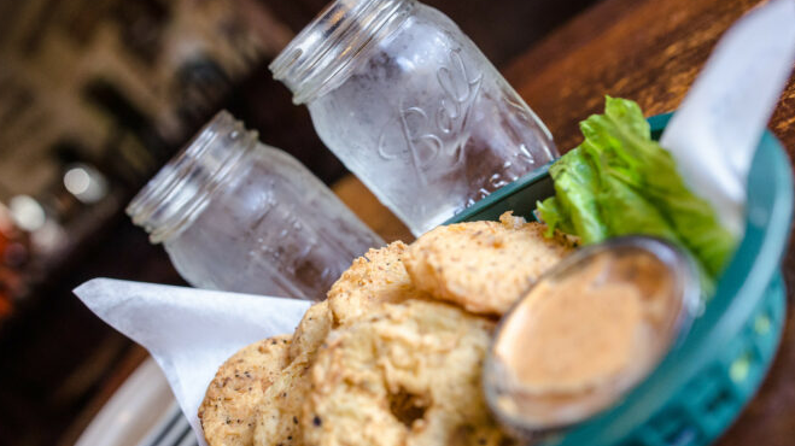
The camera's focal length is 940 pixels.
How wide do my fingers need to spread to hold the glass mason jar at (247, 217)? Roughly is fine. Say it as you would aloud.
eighty-five millimetres

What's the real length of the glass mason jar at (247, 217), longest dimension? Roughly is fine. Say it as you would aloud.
one hundred thirty-four millimetres

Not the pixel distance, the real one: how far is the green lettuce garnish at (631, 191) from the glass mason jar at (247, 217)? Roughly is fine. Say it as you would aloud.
two hundred forty-two millimetres

